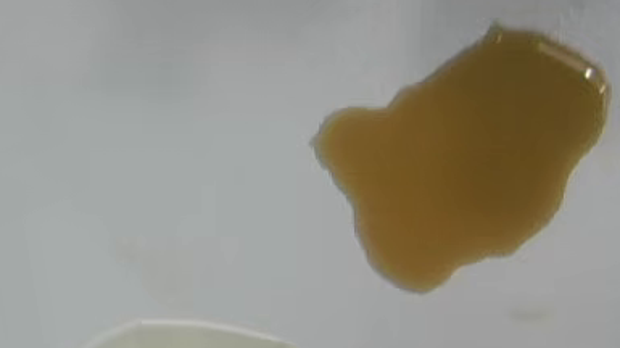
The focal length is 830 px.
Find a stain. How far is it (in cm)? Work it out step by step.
Position in the image: (453, 173)
Endpoints: (356, 219), (606, 82)
Apparent size = √((606 - 356)² + (219 - 82)²) = 285 px
Physical size ≈ 7.2 cm
Distance from the camera = focal length · physical size / apparent size = 830 · 7.2 / 285 = 21.0 cm
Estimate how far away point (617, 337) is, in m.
0.225
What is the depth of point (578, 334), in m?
0.225
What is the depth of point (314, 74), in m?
0.225
